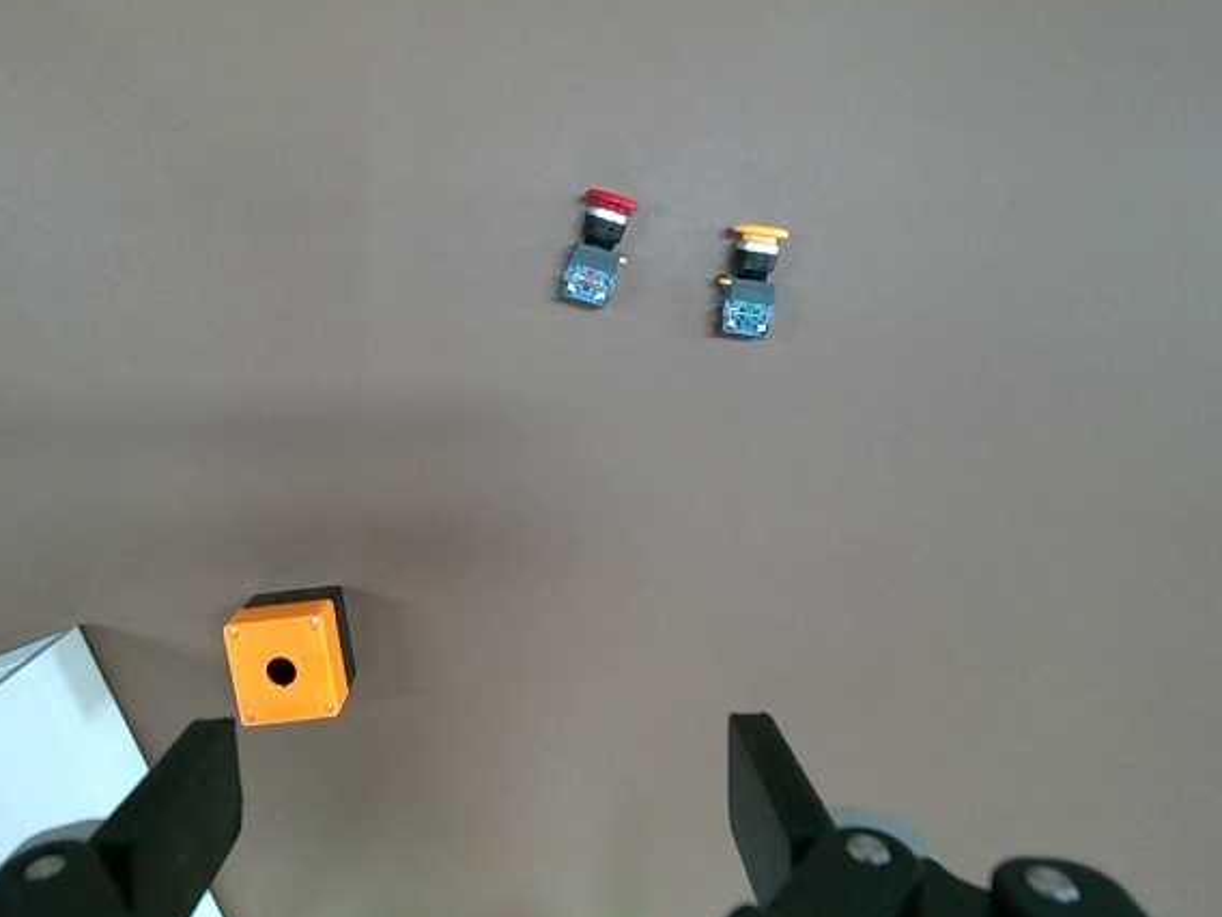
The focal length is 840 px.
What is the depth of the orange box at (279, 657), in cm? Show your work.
True span ≈ 8.6 cm
Endpoints: (229, 665), (351, 648)
Span in the image = √((351 − 229)² + (665 − 648)²) = 123 px
Distance = focal length × true span ÷ span in the image = 840 × 8.6 ÷ 123 = 58.7 cm
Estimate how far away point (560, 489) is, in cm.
62.6
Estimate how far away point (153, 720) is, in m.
0.66
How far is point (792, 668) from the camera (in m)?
0.65
